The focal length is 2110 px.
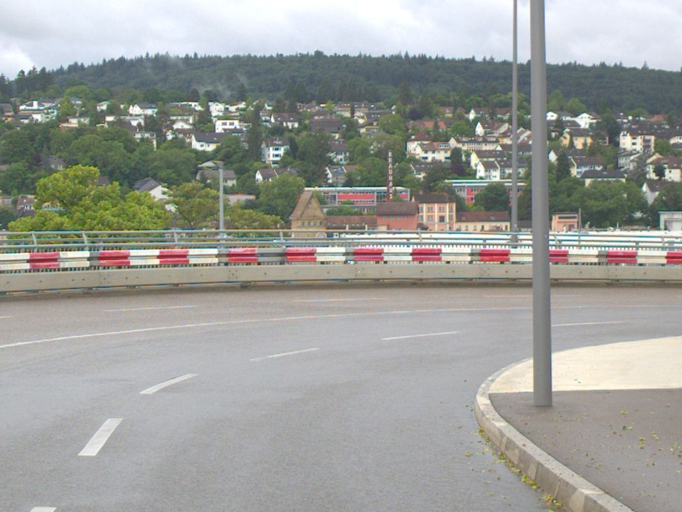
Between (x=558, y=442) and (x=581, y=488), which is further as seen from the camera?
(x=558, y=442)

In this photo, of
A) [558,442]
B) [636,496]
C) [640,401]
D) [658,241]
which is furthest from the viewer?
[658,241]

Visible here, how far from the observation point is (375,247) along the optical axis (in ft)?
161

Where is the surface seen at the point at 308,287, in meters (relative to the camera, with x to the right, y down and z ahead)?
(-0.73, 0.69, 47.30)

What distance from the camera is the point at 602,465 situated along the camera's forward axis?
1375 centimetres

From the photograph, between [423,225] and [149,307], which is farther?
[423,225]

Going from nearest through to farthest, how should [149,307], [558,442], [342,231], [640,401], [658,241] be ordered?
1. [558,442]
2. [640,401]
3. [149,307]
4. [342,231]
5. [658,241]

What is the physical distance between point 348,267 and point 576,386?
87.9 ft

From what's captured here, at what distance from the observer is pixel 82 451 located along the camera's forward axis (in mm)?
15317

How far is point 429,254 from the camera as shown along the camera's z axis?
165ft

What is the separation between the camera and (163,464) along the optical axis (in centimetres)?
1474

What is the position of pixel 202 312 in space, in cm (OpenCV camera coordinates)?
(-245, 100, 3754)

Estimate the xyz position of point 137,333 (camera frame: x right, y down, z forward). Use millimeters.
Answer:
(-3018, 1138, 31287)

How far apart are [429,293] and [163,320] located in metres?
12.4

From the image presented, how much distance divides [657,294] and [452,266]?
4865 millimetres

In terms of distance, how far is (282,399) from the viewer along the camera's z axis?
20.9 metres

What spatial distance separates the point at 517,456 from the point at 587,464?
6.79ft

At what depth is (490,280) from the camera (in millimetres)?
51497

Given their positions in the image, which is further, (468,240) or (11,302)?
(468,240)

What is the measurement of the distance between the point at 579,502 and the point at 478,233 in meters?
38.9

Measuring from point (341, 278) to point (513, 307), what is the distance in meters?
6.20

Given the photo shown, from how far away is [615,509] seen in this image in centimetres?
1150

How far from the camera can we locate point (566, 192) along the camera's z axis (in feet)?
60.7
